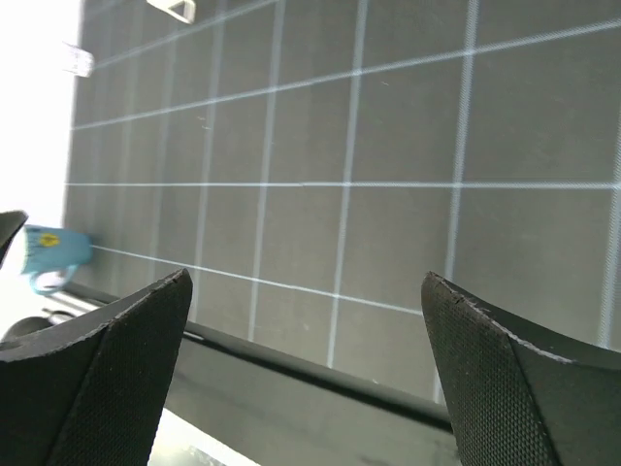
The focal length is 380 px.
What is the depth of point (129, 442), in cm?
10.0
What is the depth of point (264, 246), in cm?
42.7
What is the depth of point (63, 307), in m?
0.714
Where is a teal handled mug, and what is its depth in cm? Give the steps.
Pixel: (49, 252)
Edge pixels: (24, 258), (82, 265)
Span in pixels = √((82 - 24)² + (265 - 258)²) = 58 px
Actual span ≈ 9.1 cm
Depth = focal length × actual span / span in pixels = 380 × 9.1 / 58 = 59.6 cm
